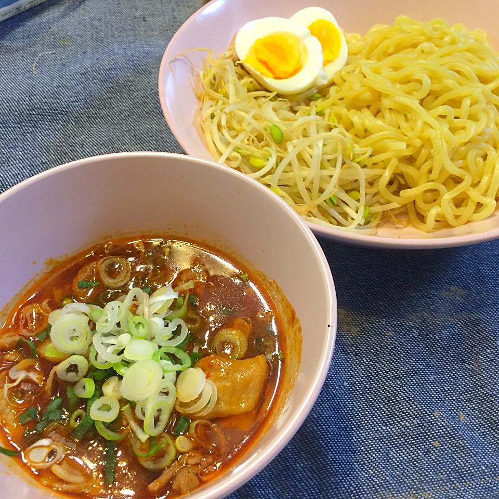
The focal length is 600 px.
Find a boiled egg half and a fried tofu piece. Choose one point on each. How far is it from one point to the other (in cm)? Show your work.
Boiled egg half: at (281, 54), depth ~ 35.9 cm
Fried tofu piece: at (235, 383), depth ~ 23.5 cm
Offset in the image plane ~ 16.9 cm
Depth offset = 35.9 - 23.5 = 12.4 cm
Straight-line distance = sqrt(offset in the image plane**2 + depth offset**2) = sqrt(16.9**2 + 12.4**2) = 21.0 cm
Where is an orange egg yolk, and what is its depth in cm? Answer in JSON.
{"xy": [276, 55], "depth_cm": 36.0}
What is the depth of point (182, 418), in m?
0.23
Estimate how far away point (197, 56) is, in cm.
35.3
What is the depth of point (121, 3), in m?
0.46
